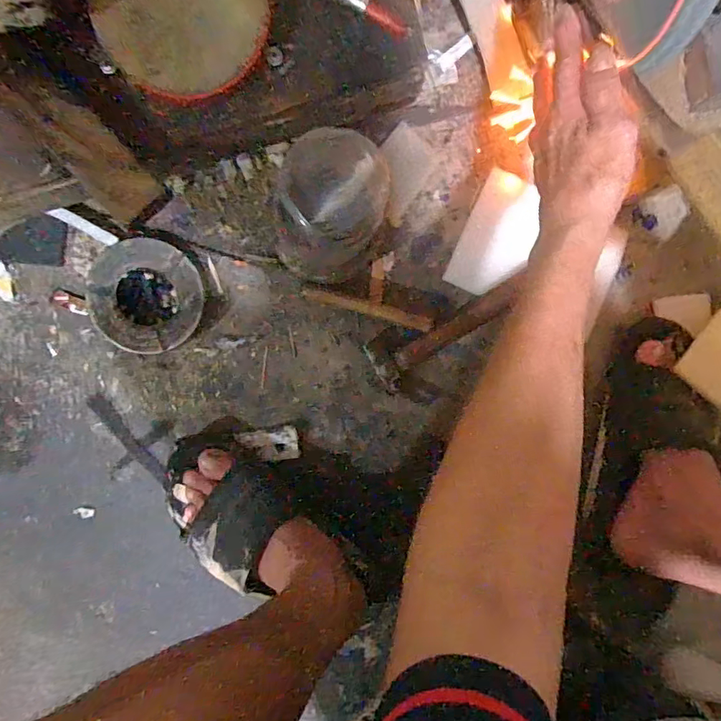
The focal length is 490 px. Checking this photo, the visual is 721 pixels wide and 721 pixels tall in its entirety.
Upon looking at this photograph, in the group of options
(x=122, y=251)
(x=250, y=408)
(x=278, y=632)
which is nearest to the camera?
(x=278, y=632)

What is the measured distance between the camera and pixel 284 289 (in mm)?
512

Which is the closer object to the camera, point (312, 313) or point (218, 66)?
point (218, 66)

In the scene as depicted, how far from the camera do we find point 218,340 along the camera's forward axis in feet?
1.639

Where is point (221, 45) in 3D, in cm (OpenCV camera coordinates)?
(-8.2, -18.7, 28.9)

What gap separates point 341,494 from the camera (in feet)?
1.656

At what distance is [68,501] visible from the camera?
0.518 m

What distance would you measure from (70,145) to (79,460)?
34.6cm

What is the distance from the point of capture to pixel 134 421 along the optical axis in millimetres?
512

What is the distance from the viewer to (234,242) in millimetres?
499

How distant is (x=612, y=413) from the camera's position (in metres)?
0.516

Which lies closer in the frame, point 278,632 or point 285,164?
point 278,632

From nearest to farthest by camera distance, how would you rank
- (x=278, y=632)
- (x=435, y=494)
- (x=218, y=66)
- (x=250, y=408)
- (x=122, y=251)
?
(x=435, y=494) < (x=218, y=66) < (x=278, y=632) < (x=122, y=251) < (x=250, y=408)

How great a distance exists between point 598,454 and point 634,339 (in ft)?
0.421

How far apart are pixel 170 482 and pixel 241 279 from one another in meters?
0.222

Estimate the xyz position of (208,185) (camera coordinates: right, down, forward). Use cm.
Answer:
(-15.1, -17.4, 48.3)

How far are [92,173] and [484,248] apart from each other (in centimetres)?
36.4

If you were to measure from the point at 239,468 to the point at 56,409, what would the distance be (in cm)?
19.9

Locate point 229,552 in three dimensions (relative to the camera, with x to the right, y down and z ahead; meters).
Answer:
(-0.127, 0.186, 0.473)

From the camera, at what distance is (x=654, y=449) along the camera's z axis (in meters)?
0.465

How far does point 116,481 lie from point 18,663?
0.804 ft

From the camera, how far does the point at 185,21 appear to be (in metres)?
0.280

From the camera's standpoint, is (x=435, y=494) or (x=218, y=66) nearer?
(x=435, y=494)
